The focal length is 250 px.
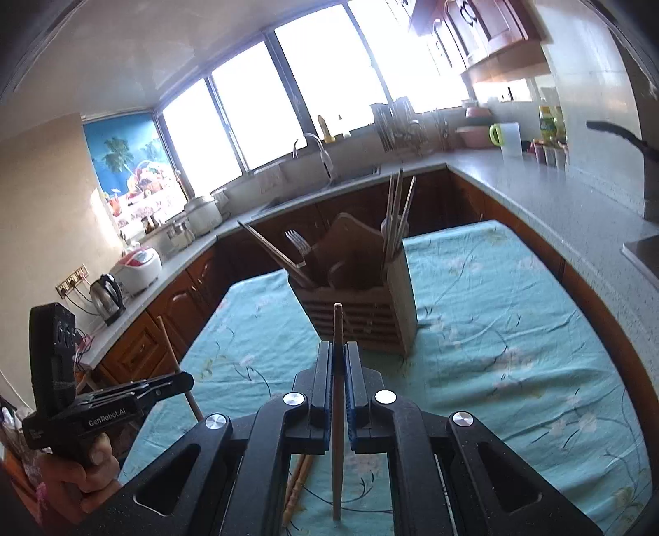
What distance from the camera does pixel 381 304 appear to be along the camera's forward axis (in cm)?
28.8

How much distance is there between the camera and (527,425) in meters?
0.173

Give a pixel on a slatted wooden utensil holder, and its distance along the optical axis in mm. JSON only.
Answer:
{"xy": [366, 313], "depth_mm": 310}

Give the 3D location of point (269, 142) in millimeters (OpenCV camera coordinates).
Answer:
(-534, -1156, 1817)

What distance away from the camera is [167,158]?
184.4cm

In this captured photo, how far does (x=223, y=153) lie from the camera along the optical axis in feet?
6.206

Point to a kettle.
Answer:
(107, 299)

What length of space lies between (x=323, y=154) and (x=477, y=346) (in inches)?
61.38

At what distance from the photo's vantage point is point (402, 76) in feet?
4.439

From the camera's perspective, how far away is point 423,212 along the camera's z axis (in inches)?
47.73

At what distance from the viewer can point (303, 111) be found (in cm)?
162.6

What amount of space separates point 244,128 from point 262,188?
1.984 ft

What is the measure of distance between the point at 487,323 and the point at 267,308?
17.82 inches

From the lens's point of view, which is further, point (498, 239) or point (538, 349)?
point (498, 239)

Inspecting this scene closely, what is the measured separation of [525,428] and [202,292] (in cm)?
150.2

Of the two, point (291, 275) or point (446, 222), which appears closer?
point (291, 275)

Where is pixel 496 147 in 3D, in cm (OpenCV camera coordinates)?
(94.8, -79.6, 111.2)

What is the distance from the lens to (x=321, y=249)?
0.361 meters

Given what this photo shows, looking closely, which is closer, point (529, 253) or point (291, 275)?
point (291, 275)
